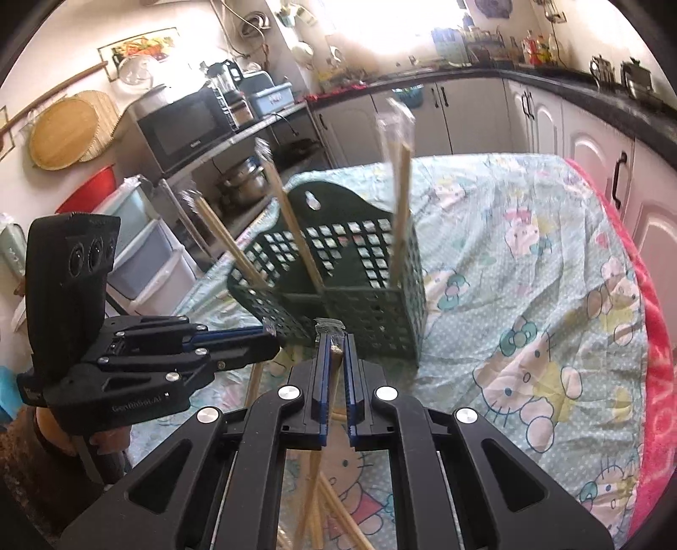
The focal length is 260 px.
does the microwave near 182,126 sit further than 20 in away from the lens Answer: Yep
does the tablecloth near 528,296 sit further than 19 in away from the lens Answer: Nope
does the point at 342,206 sit further than 3.7 in away from the lens Answer: Yep
does the point at 347,296 sit further than 20 in away from the lens Answer: Nope
does the point at 315,158 sit further than 100 in away from the lens Answer: Nope
does the point at 441,387 sit further than 3.3 in away from the lens Answer: Yep
